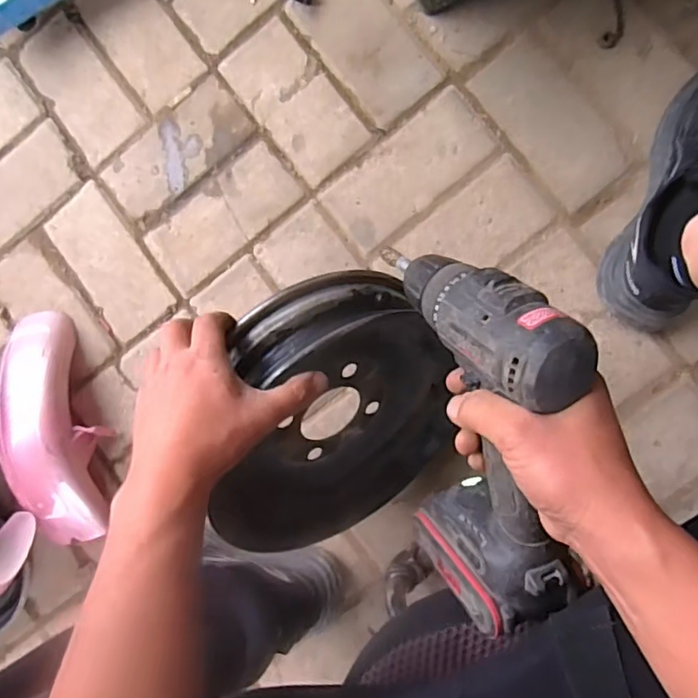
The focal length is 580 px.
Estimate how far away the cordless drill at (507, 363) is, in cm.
36.3
